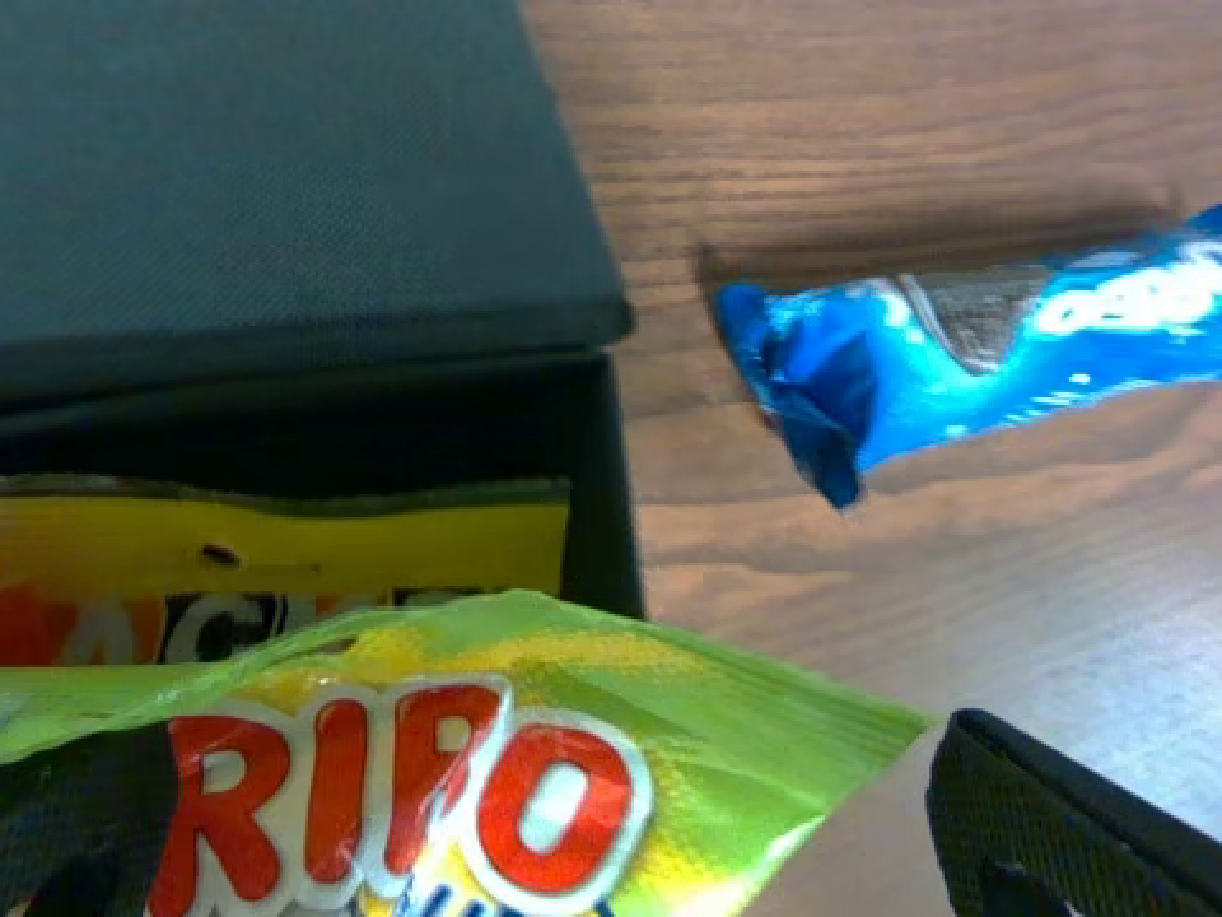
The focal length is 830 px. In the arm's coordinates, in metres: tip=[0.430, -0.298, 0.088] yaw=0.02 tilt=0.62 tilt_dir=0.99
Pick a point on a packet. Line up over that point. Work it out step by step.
Packet: at (910, 360)
Spot straight below the gripper: (537, 751)
Gap right in the image: about 0.106 m
Gap up in the image: about 0.060 m
Image right, in the arm's axes = (cos(yaw), sin(yaw)) = (cos(0.02), sin(0.02)) = (1.000, 0.020)
Image up, in the arm's axes = (-sin(yaw), cos(yaw)) = (-0.020, 1.000)
Move = gap right * image right + gap up * image up = 0.106 * (1.000, 0.020) + 0.060 * (-0.020, 1.000) = (0.105, 0.062) m
New position = tip + move = (0.430, -0.298) + (0.105, 0.062) = (0.535, -0.236) m
Distance to move = sqrt(0.105^2 + 0.062^2) = 0.122 m
Lined up already (within 0.02 m)? 0.122 >= 0.02, so no
